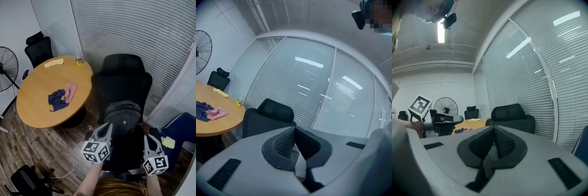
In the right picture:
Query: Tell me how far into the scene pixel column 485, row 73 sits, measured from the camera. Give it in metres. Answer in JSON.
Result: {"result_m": 1.284}
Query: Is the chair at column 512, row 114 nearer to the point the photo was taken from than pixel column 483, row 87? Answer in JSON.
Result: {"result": true}
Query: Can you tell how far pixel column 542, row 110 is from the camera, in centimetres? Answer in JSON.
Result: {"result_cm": 39.5}
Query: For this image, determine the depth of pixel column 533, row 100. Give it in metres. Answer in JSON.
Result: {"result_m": 0.464}
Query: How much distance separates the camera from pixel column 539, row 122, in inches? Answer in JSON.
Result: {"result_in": 16.5}
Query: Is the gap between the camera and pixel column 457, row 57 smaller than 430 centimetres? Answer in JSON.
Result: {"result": true}
